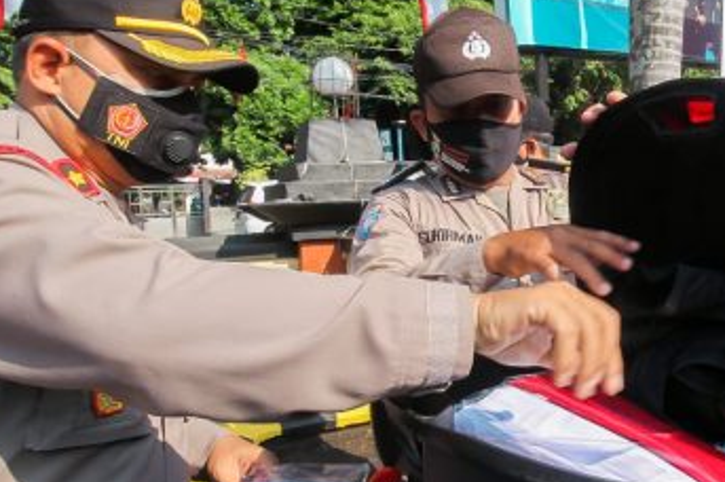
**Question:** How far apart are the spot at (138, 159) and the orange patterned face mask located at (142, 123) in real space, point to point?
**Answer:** 39 millimeters

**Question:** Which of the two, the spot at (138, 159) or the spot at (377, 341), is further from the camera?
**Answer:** the spot at (138, 159)

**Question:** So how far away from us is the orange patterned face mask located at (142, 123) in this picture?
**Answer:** 1059 millimeters

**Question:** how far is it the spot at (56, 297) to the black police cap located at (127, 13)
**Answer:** 394 millimeters

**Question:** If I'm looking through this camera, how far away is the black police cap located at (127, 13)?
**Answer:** 1035 millimeters

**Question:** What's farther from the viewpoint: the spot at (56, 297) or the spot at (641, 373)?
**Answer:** the spot at (641, 373)

